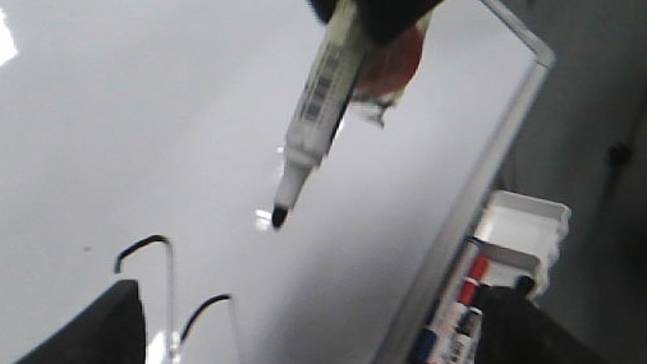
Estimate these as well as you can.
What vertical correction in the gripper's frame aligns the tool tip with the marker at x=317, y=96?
Up 0.022 metres.
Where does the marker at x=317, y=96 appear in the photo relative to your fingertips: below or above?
Above.
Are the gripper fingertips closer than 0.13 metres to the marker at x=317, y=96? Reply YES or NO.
YES.
